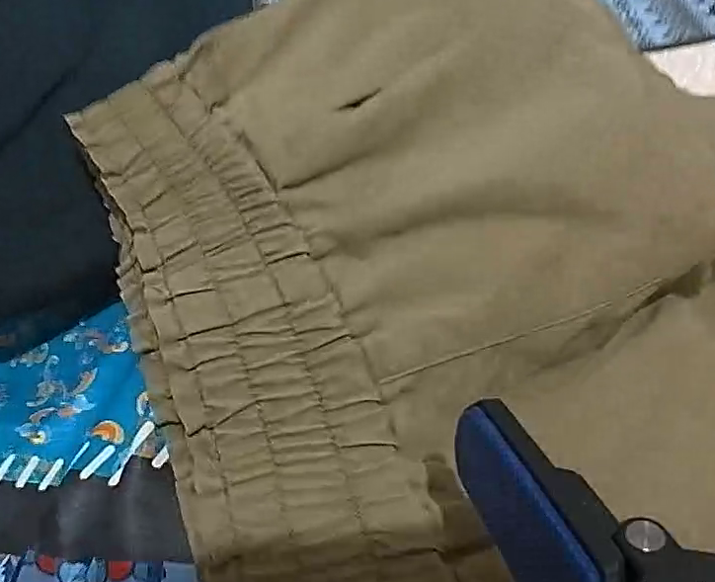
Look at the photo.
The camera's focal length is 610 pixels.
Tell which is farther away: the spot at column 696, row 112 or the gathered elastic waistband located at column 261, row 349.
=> the spot at column 696, row 112
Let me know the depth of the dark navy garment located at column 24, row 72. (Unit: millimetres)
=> 259 mm
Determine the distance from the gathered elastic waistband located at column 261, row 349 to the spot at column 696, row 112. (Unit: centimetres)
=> 26.8 cm
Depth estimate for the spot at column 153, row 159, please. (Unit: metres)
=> 0.205 m
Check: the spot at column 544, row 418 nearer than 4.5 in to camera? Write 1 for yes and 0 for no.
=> 0
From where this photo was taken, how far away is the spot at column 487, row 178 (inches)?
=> 7.2 in
